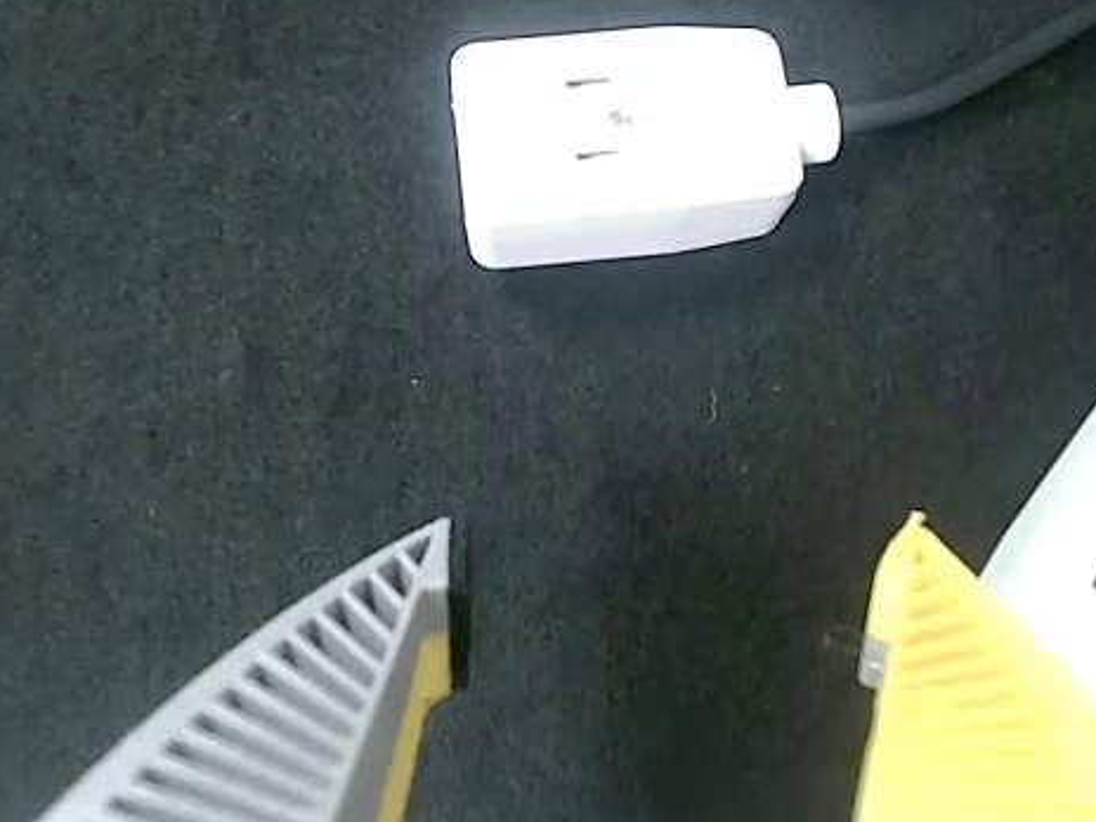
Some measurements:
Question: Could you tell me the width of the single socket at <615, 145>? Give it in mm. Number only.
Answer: 33

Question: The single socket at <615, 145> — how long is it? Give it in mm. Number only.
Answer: 56

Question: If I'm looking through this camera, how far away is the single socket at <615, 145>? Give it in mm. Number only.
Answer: 153

